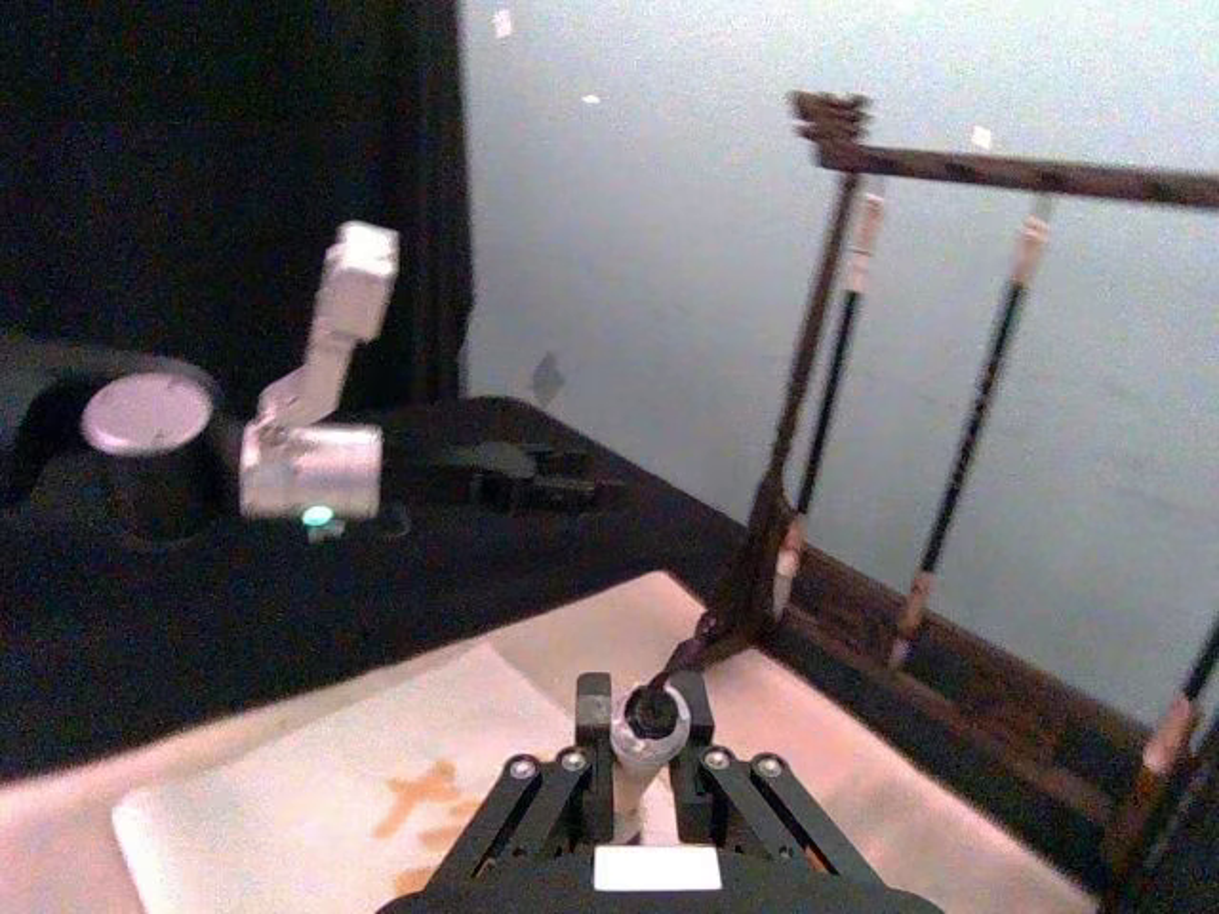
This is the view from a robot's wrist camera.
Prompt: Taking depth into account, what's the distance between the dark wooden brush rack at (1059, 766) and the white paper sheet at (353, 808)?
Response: 14.5 inches

